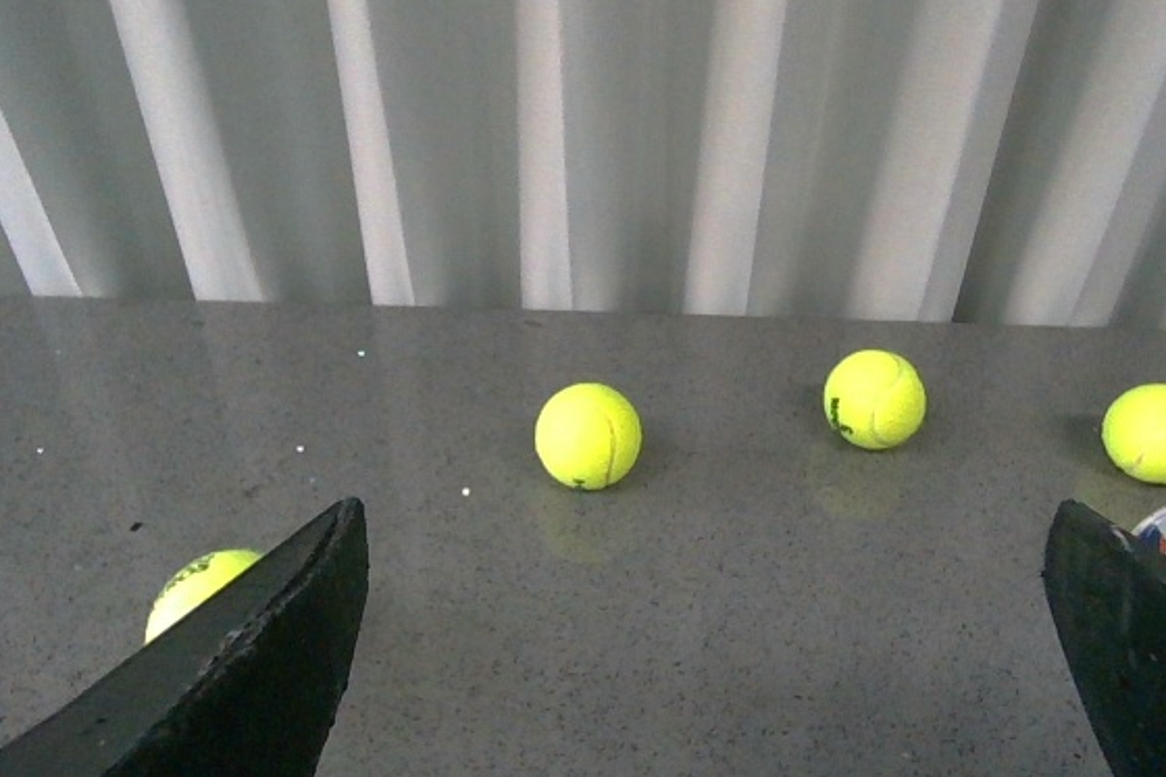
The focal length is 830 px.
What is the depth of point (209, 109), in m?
0.64
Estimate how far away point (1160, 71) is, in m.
0.62
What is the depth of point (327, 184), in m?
0.70
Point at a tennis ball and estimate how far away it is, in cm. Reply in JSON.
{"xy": [1158, 430], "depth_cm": 53.5}
